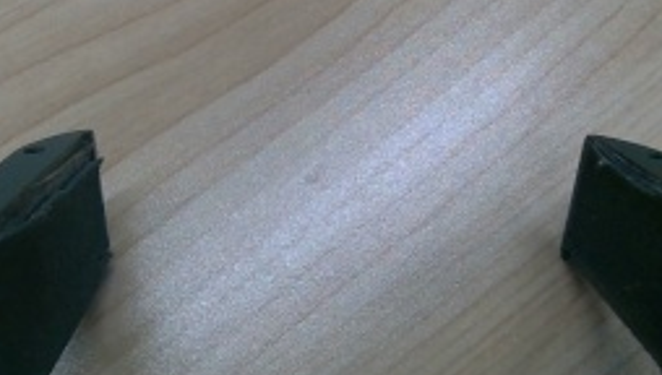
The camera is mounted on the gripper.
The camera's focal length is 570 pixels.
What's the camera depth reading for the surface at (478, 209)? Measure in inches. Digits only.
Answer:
4.3
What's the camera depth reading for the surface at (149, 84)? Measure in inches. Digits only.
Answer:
4.5
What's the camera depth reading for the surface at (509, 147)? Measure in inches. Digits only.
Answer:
4.5
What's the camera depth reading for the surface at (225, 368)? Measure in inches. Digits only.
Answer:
3.7
